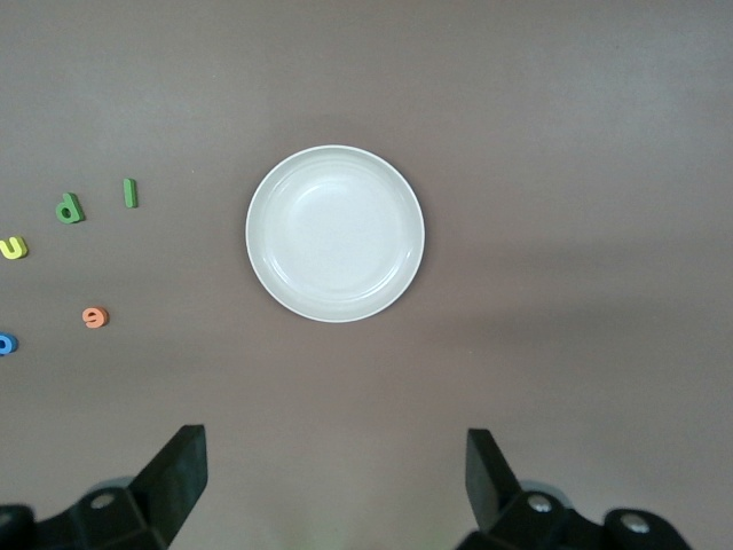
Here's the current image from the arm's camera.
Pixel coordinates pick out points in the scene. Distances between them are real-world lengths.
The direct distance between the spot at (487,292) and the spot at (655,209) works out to 0.215 m.
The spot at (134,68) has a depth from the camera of 0.471 m.
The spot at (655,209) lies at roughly 0.508 m from the camera.
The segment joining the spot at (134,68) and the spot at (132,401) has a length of 0.402 m.
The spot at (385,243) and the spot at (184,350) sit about 0.284 m from each other.
